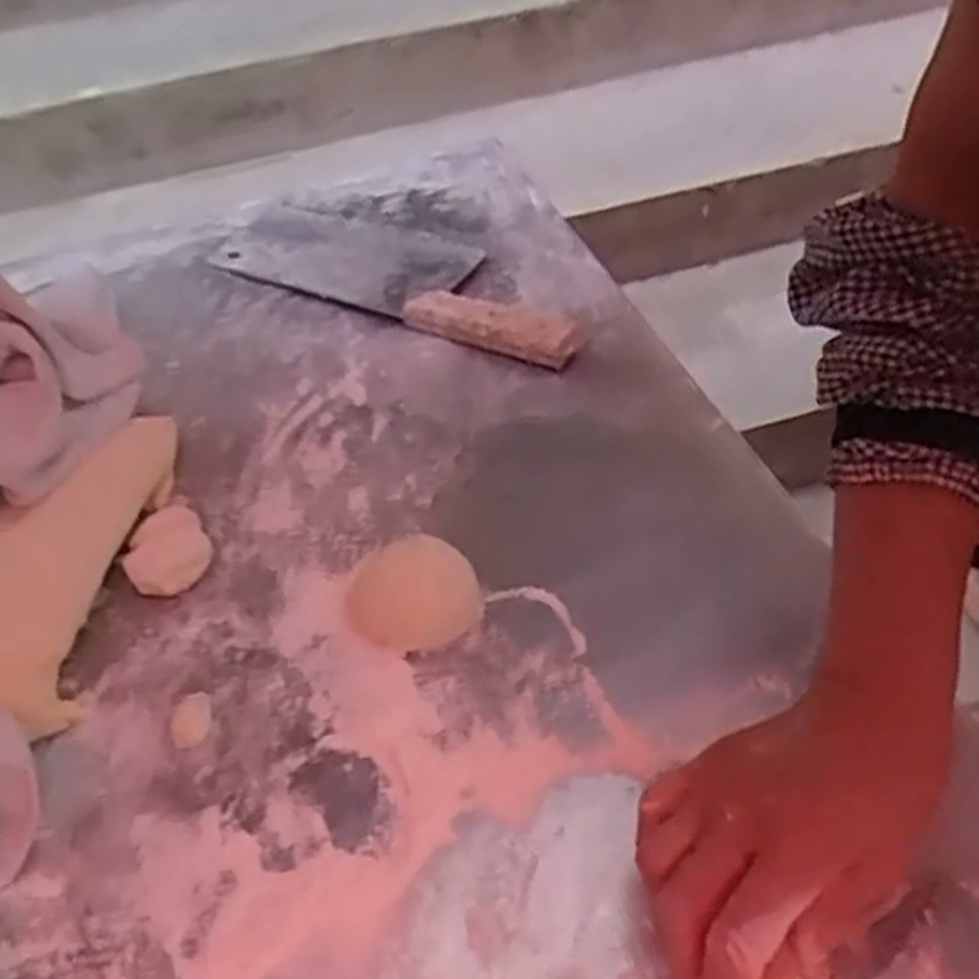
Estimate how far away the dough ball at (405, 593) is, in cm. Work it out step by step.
Opposite edges: (345, 597), (483, 597)
Physical size parallel to the image plane ≈ 7.1 cm
Size in pixels = 483 - 345 = 138 px
Focal length ≈ 1020 px
Depth = focal length · physical size / size in pixels = 1020 · 7.1 / 138 = 52.5 cm
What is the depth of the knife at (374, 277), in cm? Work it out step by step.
Opposite edges: (232, 233), (583, 341)
Physical size parallel to the image plane ≈ 25.6 cm
Size in pixels = √((583 - 232)² + (341 - 233)²) = 367 px
Depth = focal length · physical size / size in pixels = 1020 · 25.6 / 367 = 71.1 cm
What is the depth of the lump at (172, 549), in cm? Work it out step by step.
Opposite edges: (126, 576), (208, 535)
Physical size parallel to the image plane ≈ 5.1 cm
Size in pixels = √((208 - 126)² + (576 - 535)²) = 92 px
Depth = focal length · physical size / size in pixels = 1020 · 5.1 / 92 = 56.5 cm
